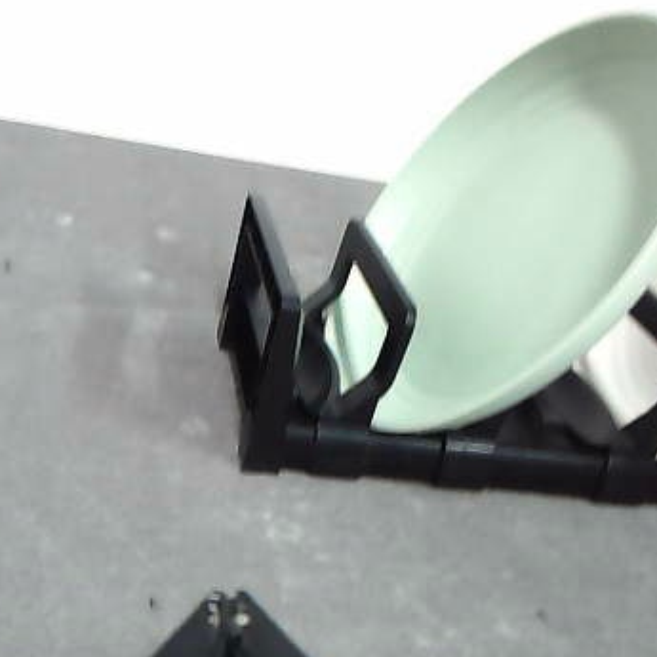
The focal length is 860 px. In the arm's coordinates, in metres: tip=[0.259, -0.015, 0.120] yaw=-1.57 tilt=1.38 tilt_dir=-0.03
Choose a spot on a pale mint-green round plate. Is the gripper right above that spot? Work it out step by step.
Pale mint-green round plate: at (537, 225)
Going straight down, the gripper lands: below the image
Gap right in the image ≈ 0.135 m
Gap up in the image ≈ 0.269 m
Image right, in the arm's axes = (cos(yaw), sin(yaw)) = (cos(-1.57), sin(-1.57)) = (0.001, -1.000)
Image up, in the arm's axes = (-sin(yaw), cos(yaw)) = (1.000, 0.001)
Move = gap right · image right + gap up · image up = 0.135 · (0.001, -1.000) + 0.269 · (1.000, 0.001) = (0.269, -0.135) m
Target = tip + move = (0.259, -0.015) + (0.269, -0.135) = (0.528, -0.150) m
Length of the move = √(0.269² + (-0.135)²) = 0.301 m
Lined up (within 0.02 m)? 0.301 ≥ 0.02, so no
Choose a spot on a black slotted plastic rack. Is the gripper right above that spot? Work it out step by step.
Black slotted plastic rack: at (442, 448)
Going straight down, the gripper lands: below the image
Gap right in the image ≈ 0.111 m
Gap up in the image ≈ 0.218 m
Image right, in the arm's axes = (cos(yaw), sin(yaw)) = (cos(-1.57), sin(-1.57)) = (0.001, -1.000)
Image up, in the arm's axes = (-sin(yaw), cos(yaw)) = (1.000, 0.001)
Move = gap right · image right + gap up · image up = 0.111 · (0.001, -1.000) + 0.218 · (1.000, 0.001) = (0.218, -0.111) m
Target = tip + move = (0.259, -0.015) + (0.218, -0.111) = (0.477, -0.126) m
Length of the move = √(0.218² + (-0.111)²) = 0.245 m
Lined up (within 0.02 m)? 0.245 ≥ 0.02, so no
